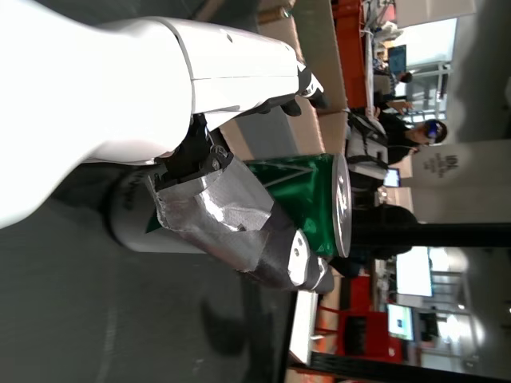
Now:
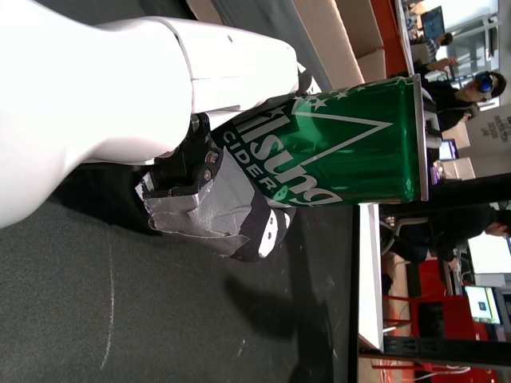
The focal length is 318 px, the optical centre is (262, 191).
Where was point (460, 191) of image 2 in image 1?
[392, 233]
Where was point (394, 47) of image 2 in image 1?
[358, 85]
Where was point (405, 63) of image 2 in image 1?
[366, 101]
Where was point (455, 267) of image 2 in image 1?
[382, 286]
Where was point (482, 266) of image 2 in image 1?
[405, 287]
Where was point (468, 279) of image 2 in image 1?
[392, 298]
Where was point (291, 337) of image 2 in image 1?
[235, 356]
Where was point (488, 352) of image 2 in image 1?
[391, 372]
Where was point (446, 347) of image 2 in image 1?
[360, 366]
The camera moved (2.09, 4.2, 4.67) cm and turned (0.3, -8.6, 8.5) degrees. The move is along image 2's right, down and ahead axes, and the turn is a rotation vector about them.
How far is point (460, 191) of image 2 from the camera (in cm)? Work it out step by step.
Same point in image 1: (392, 233)
Lens distortion: small
With the camera's turn undone = (392, 233) rotated by (-0.3, 8.6, -8.5) degrees = (457, 213)
Disparity in y = 213 - 191 = 22 px
Pixels from centre = 213 - 191 = 22 px
Depth = (focal length * move down - pixels from centre * move ahead) / disparity = (318 * 4.2 - 22 * 4.67) / 22 = (1335.6 - 102.74) / 22 = 1232.86 / 22 = 56.0 cm
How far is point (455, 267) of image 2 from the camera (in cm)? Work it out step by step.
Same point in image 1: (382, 286)
Lens distortion: small
With the camera's turn undone = (382, 286) rotated by (-0.3, 8.6, -8.5) degrees = (455, 271)
Disparity in y = 271 - 267 = 4 px, too small to triangulate
Estimated depth ~ 270.8 cm
